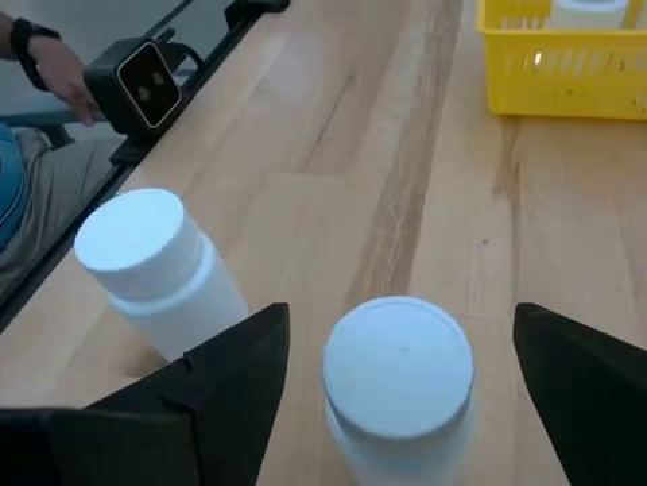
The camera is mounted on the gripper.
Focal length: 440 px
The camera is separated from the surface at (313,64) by 34.4 cm.
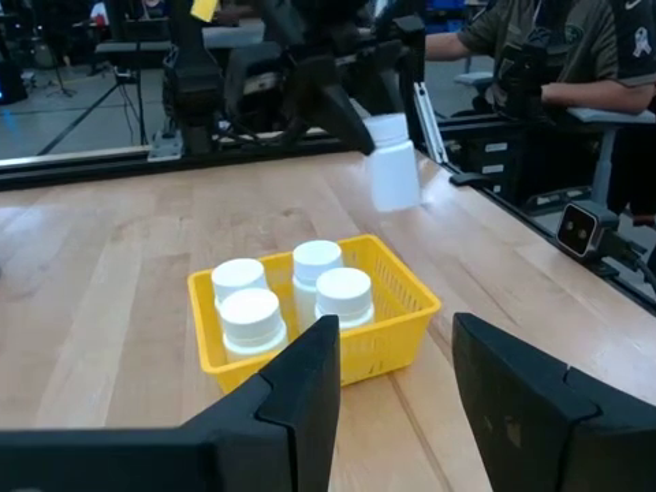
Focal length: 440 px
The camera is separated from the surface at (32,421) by 28.9 cm.
